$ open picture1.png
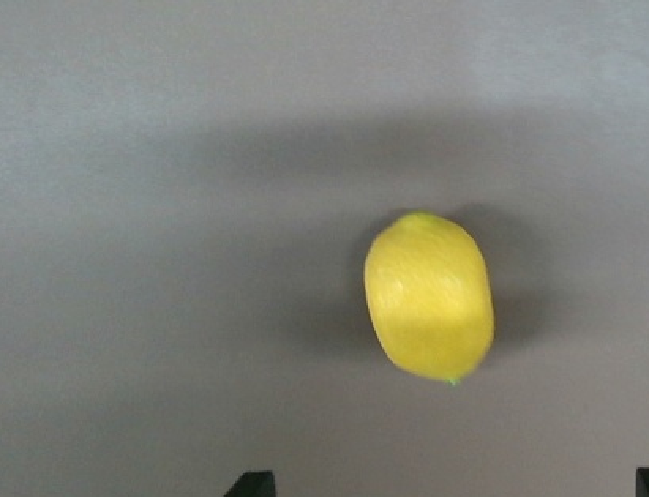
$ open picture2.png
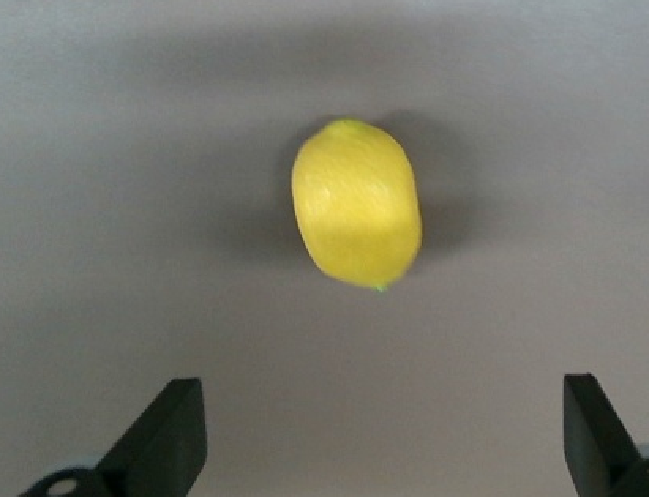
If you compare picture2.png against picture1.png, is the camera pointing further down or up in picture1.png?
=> up
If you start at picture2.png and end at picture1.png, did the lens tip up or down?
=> up
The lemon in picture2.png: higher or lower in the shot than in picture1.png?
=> higher
